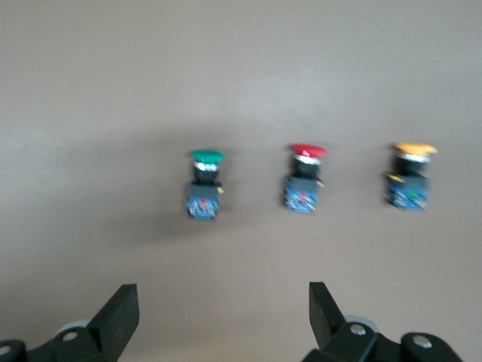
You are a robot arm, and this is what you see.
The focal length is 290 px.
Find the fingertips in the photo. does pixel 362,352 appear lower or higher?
In the photo, pixel 362,352 appears lower than the fingertips.
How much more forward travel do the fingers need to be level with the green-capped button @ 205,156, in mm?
Approx. 175 millimetres.
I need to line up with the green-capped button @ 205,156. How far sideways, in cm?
Approximately 3.0 centimetres left.
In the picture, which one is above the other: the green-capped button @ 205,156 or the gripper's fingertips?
In the picture, the green-capped button @ 205,156 is above the gripper's fingertips.
